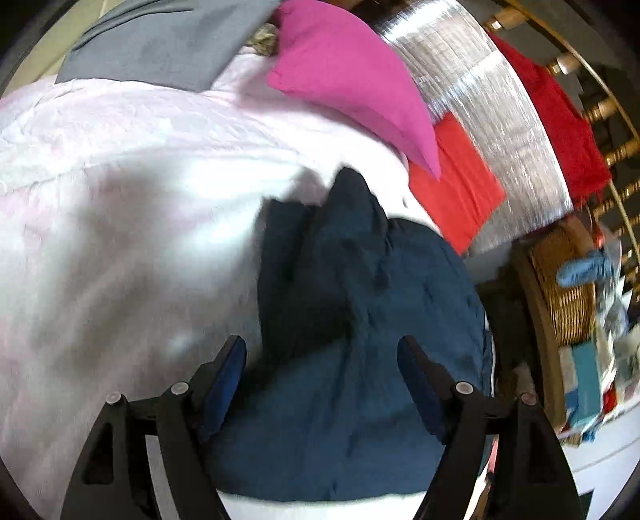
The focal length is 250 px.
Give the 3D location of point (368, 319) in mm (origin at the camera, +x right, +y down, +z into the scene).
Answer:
(36, 33, 179)

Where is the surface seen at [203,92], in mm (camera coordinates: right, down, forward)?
(-173, -270, 260)

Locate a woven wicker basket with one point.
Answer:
(559, 291)

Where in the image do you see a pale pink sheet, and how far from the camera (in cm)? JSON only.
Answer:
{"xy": [120, 180], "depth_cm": 14.0}

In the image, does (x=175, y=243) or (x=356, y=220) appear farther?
(x=356, y=220)

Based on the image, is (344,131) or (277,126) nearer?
(277,126)

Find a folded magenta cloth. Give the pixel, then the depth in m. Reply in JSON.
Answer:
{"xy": [344, 76], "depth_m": 0.269}

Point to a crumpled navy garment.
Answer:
(360, 320)

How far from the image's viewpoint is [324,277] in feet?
0.573

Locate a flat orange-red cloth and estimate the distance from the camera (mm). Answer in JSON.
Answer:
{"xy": [460, 180], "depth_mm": 721}

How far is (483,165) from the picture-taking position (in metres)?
0.724

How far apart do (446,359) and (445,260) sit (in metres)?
0.124

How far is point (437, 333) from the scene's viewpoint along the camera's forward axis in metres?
0.230

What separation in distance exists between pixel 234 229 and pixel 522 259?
3.710 ft

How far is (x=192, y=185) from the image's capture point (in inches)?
7.30

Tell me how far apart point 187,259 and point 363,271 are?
0.136 m

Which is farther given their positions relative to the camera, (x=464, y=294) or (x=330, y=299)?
(x=464, y=294)

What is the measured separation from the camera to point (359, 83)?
28.2 centimetres

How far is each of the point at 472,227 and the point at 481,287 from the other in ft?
1.737

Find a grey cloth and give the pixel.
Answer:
[168,40]

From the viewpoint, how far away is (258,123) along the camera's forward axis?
30.3cm

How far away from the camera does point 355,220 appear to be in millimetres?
209

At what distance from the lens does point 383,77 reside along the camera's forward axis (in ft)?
0.974
